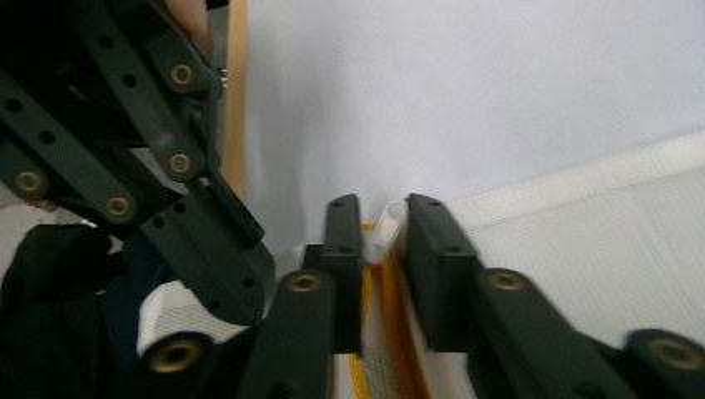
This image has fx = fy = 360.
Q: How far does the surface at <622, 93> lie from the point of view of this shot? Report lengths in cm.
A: About 12.0 cm
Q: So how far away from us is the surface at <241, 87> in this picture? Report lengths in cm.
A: About 16.3 cm
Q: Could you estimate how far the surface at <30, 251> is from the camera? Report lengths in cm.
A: About 46.0 cm
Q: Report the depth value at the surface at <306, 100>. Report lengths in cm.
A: About 15.2 cm
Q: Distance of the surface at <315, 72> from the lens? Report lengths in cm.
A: About 15.7 cm
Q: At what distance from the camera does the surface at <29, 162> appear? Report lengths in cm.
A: About 8.1 cm
